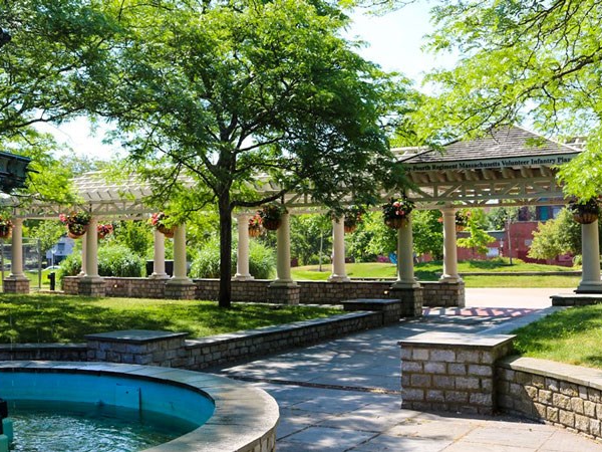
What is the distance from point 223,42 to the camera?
16.4 m

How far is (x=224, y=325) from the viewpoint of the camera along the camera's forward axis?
49.4ft

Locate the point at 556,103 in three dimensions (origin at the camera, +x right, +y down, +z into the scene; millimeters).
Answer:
(4267, -2046, 12655)

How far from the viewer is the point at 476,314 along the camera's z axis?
21.5m

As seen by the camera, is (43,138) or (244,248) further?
(244,248)

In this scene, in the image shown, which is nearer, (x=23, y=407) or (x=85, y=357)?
(x=23, y=407)

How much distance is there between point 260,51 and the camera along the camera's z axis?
16244 millimetres

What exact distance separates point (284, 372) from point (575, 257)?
47.7 meters

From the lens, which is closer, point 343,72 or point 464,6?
point 464,6

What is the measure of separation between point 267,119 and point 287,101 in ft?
2.67

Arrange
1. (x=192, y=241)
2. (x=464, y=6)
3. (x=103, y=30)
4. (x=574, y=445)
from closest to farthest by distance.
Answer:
(x=574, y=445), (x=464, y=6), (x=103, y=30), (x=192, y=241)

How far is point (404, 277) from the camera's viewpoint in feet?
72.4

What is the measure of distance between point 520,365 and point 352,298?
58.8 feet

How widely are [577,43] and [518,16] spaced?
9.70 feet

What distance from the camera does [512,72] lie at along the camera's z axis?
11.0 m

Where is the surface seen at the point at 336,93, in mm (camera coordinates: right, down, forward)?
(764, -2865, 16005)

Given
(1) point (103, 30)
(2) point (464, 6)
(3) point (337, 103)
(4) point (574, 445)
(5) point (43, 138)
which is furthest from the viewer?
(5) point (43, 138)

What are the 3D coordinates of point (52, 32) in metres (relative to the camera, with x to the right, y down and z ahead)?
(-4.26, -3.32, 12.29)

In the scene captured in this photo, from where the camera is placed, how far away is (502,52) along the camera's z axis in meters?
10.3

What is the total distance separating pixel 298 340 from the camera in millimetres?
14554

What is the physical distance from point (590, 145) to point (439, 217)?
3316 cm

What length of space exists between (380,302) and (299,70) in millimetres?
6518

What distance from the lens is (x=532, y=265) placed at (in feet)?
179
